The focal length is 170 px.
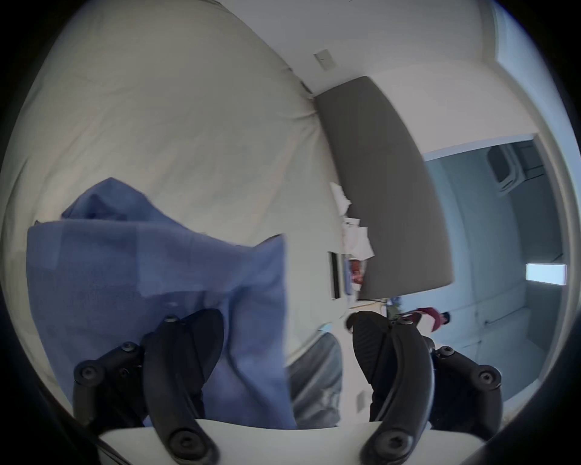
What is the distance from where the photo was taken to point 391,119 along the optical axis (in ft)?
2.470

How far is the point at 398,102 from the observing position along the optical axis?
0.785 metres

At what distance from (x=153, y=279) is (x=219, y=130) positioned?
0.810ft

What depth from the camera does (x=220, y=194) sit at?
22.3cm

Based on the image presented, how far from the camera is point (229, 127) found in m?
0.259

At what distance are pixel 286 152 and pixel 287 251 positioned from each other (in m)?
0.269

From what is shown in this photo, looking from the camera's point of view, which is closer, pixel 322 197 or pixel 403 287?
pixel 322 197

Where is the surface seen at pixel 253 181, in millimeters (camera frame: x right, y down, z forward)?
(-66, -93, 291)

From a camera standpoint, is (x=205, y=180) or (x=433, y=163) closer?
(x=205, y=180)

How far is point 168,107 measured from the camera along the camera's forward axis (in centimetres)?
15.4

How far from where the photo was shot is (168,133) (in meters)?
0.158

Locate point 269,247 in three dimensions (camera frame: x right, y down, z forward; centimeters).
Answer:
(-3.4, 2.2, 27.6)

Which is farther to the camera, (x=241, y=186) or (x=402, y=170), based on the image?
(x=402, y=170)

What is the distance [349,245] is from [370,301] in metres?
0.319

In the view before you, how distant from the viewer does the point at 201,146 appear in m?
0.204

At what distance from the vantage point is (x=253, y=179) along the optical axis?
0.291 meters

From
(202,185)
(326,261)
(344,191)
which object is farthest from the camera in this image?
(344,191)

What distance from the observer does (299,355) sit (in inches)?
11.44

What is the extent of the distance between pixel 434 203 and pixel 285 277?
2.579 feet

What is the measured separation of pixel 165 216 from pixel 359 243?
2.548 ft

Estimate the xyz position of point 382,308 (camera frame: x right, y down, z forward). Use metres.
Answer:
(0.493, 0.406, 0.792)

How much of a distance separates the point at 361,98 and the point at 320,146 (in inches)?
23.22

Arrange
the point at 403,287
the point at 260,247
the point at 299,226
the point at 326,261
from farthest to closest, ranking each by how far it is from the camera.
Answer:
the point at 403,287, the point at 326,261, the point at 299,226, the point at 260,247
